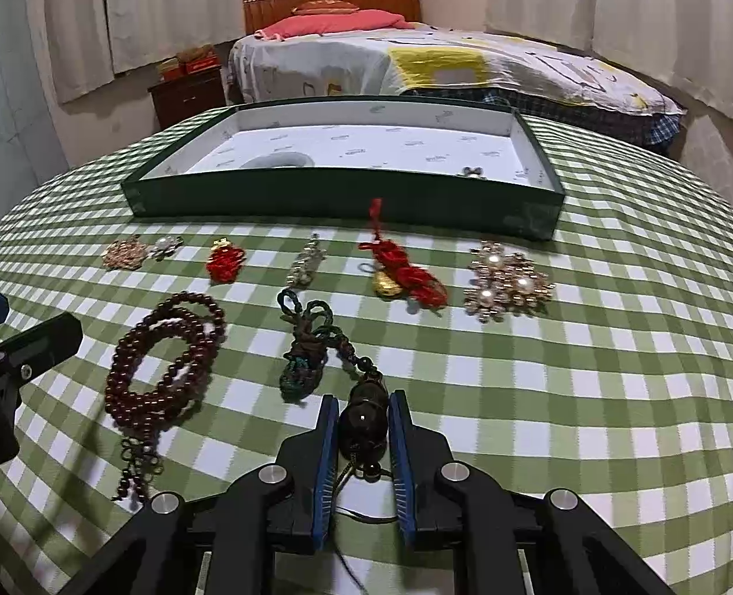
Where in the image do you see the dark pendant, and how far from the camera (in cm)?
[363,422], 10.6 cm

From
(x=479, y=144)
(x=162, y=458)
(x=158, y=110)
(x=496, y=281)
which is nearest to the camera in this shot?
(x=162, y=458)

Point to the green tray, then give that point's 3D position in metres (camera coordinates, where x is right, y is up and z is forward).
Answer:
(337, 205), at (-0.018, 0.058, 0.220)

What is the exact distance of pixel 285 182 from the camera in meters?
0.212

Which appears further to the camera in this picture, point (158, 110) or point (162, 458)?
point (158, 110)

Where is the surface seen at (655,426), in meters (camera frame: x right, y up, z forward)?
(0.128, -0.054, 0.110)

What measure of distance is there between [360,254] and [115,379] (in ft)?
0.483

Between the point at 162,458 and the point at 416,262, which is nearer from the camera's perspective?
the point at 162,458

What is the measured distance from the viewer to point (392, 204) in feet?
0.693

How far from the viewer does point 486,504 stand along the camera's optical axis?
6.1 centimetres

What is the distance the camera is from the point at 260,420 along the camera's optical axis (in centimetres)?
12.9

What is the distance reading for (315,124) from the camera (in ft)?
1.255

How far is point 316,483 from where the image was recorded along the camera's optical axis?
7.1 cm

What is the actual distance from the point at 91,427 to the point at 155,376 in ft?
0.144

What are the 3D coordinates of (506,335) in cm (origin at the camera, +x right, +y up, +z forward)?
(6.4, -1.7, 15.3)

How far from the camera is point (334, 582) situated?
8.5 cm

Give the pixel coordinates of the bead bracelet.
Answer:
[169,353]

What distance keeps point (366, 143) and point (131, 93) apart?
2495 millimetres

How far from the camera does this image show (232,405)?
0.134 metres

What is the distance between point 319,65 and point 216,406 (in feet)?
2.933
